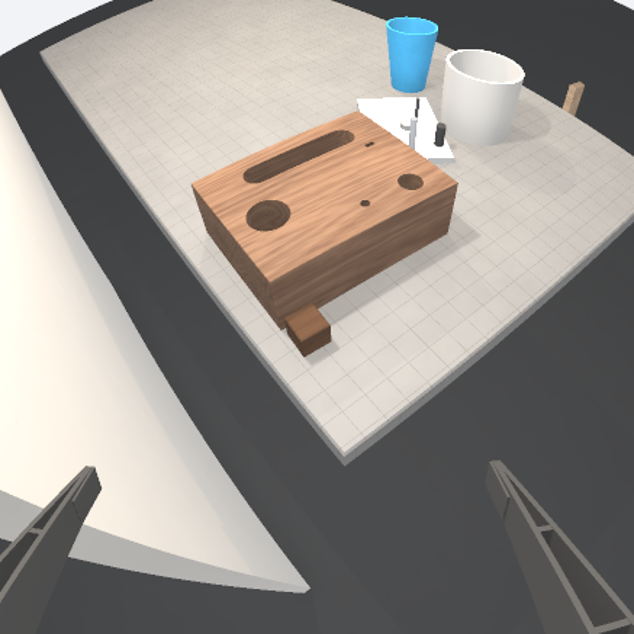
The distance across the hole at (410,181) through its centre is 2.2 centimetres.
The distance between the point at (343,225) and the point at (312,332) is 8.7 centimetres.
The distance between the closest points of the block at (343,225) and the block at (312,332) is 0.7 centimetres.
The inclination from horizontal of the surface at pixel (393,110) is 0°.
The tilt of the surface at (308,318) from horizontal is 0°.
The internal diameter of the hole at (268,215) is 3.7 centimetres.
